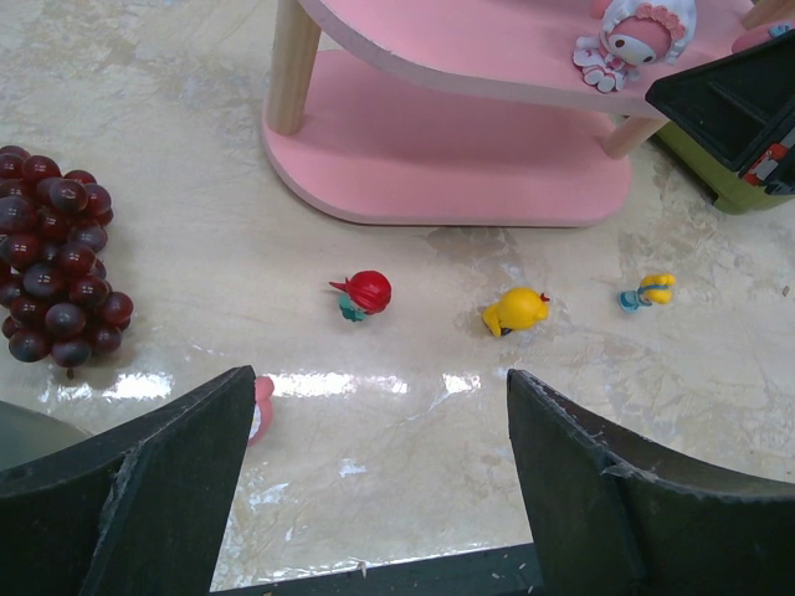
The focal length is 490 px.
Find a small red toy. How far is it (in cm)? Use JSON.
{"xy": [365, 297], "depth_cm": 36.1}
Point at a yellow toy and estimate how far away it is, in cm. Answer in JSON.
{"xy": [519, 309], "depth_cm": 39.7}
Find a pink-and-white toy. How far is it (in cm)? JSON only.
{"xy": [644, 31], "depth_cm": 25.9}
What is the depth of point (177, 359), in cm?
34.7
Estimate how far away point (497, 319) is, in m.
0.422
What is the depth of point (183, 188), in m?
0.391
